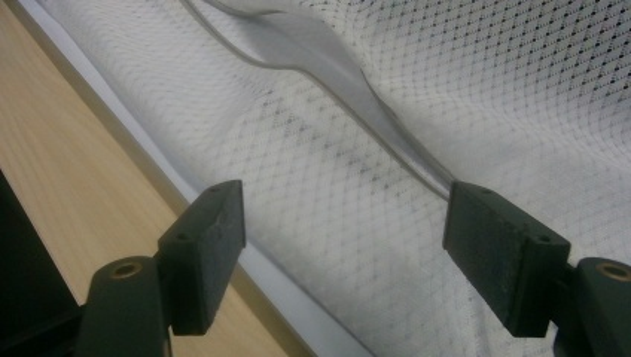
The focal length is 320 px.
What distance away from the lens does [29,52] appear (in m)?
0.213

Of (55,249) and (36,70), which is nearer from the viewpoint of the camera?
(55,249)

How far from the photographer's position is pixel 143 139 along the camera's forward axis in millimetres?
176

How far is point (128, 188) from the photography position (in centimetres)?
16.5

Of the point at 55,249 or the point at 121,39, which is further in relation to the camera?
the point at 121,39

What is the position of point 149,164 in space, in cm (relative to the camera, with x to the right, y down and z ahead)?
(-8.7, -0.8, 17.1)

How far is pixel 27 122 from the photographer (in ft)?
0.614

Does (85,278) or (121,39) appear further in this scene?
(121,39)

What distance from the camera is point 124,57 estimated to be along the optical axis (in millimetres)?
194

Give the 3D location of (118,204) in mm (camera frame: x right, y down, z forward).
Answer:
(-97, 12, 160)

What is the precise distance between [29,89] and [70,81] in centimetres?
2.4

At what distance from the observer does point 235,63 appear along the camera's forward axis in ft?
0.643

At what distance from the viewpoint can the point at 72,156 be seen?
17.6 cm

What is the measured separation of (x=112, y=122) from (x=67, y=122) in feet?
0.095

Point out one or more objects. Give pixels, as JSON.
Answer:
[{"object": "mesh", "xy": [372, 201]}]

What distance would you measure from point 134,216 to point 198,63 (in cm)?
9.9

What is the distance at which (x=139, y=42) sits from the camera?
202 millimetres

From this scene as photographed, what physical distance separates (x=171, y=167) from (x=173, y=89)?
47 millimetres
